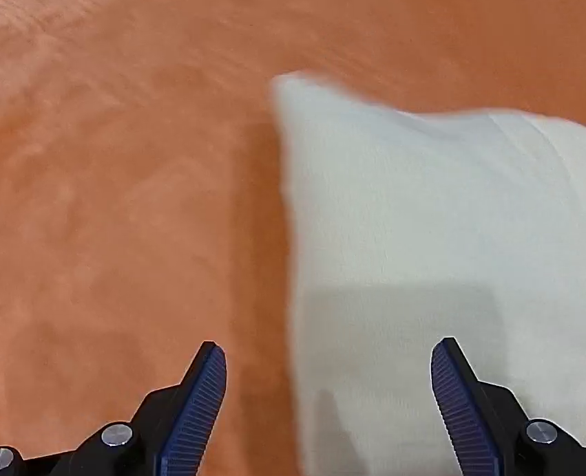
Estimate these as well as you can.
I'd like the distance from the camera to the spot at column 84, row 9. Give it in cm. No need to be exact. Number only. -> 53
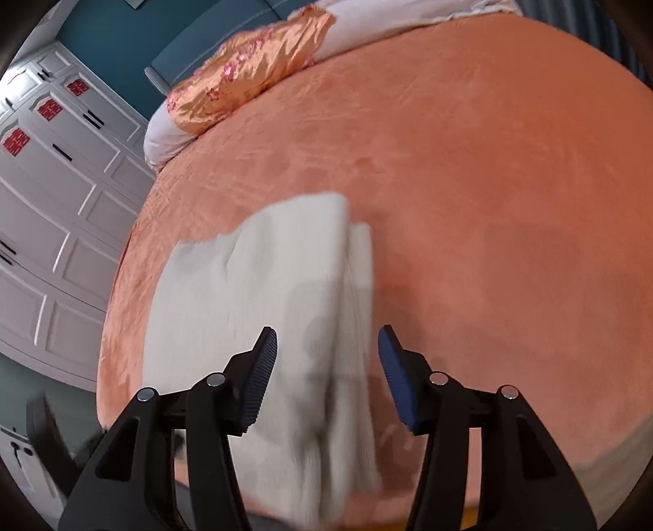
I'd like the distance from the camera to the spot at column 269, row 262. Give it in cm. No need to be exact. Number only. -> 18
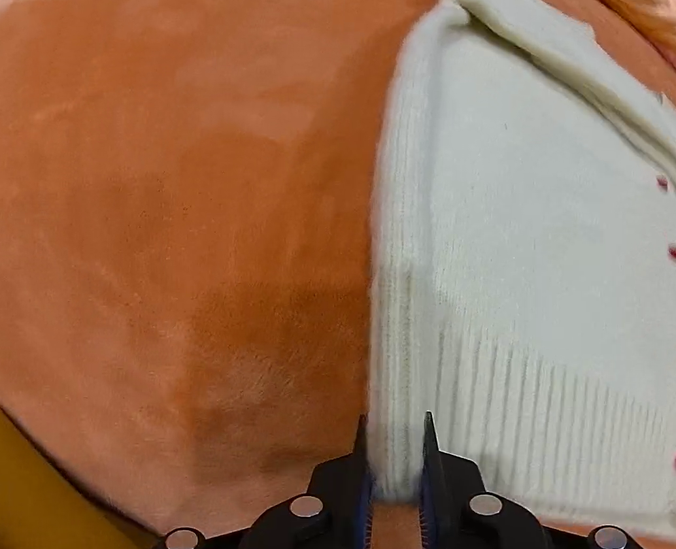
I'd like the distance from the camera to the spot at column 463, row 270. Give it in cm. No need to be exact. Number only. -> 16
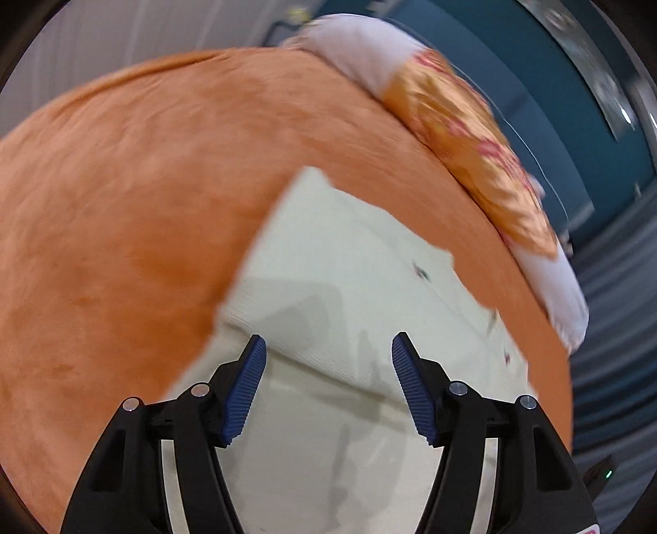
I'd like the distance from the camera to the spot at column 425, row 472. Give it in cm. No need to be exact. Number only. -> 16
